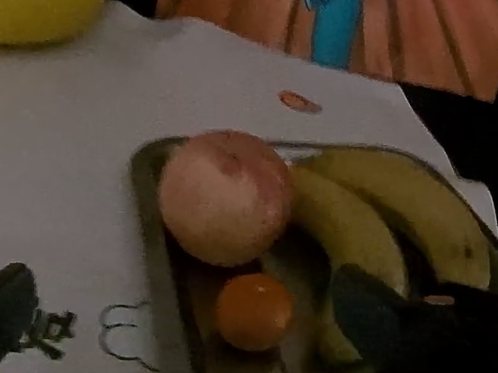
Hey, how wide's the apple at pixel (225, 194)?

6.2 cm

At what distance from the camera does the orange dress appear?

81.9 cm

Can you measure the banana at pixel (417, 204) to the apple at pixel (225, 194)?

12.2 cm

Which is closest to the camera between the banana at pixel (417, 204) and the apple at pixel (225, 194)?

The apple

